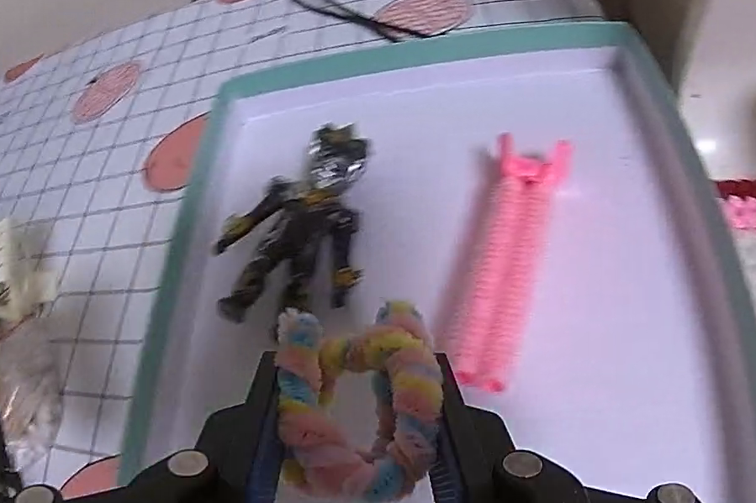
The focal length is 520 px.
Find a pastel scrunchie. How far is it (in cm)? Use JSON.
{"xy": [392, 349], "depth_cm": 11.2}
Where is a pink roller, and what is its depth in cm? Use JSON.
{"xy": [486, 342], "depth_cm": 16.9}
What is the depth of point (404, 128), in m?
0.264
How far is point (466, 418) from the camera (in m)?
0.094
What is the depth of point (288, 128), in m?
0.288
